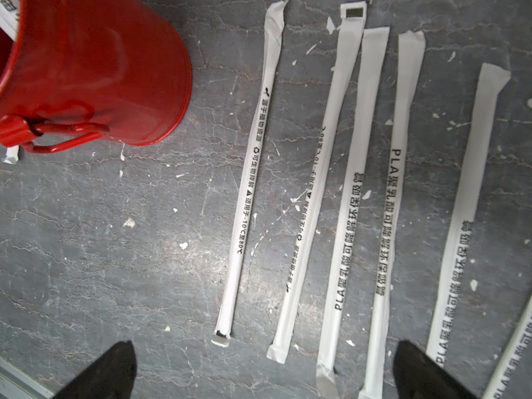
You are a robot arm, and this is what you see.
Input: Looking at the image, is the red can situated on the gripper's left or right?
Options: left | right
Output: left
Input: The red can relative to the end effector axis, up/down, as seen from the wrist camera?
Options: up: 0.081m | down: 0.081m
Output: up: 0.081m
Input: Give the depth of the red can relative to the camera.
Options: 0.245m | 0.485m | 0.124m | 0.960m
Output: 0.124m
